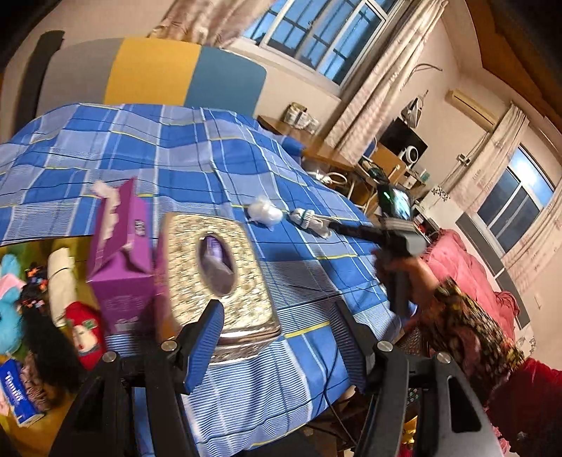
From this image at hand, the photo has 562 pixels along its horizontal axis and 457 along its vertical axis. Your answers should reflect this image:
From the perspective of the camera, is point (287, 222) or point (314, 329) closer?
point (314, 329)

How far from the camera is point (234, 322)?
18.0 cm

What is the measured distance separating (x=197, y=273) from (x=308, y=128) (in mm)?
1585

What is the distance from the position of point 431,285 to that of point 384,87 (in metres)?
1.71

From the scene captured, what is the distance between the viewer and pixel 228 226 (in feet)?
0.89

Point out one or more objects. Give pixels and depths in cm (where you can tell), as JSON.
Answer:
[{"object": "blue tissue pack", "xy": [15, 393]}, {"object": "red Santa sock", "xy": [85, 334]}, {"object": "blue plaid bedsheet", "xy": [141, 147], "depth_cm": 49.2}, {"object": "crumpled white wad", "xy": [263, 211], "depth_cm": 45.9}, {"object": "glittery silver tissue-box cover", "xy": [225, 266], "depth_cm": 22.2}, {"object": "purple tissue box", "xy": [119, 252]}]

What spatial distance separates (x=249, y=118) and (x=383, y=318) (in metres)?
1.03

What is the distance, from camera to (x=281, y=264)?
0.42m

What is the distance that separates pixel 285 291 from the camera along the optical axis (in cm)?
37.6

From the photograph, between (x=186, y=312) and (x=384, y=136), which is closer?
(x=186, y=312)

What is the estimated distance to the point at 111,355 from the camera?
63mm

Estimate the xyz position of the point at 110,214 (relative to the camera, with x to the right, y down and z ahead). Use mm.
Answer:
(-144, -27, 146)

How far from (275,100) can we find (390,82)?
95.7 centimetres

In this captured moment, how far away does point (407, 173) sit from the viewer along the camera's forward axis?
192.1cm

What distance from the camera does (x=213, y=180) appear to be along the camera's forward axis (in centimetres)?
51.7

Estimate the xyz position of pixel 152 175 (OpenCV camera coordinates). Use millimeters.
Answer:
(-284, -162, 421)

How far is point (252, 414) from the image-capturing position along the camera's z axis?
20.3 centimetres

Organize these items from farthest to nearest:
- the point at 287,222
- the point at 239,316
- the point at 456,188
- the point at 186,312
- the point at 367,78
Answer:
the point at 456,188 > the point at 367,78 > the point at 287,222 > the point at 239,316 > the point at 186,312
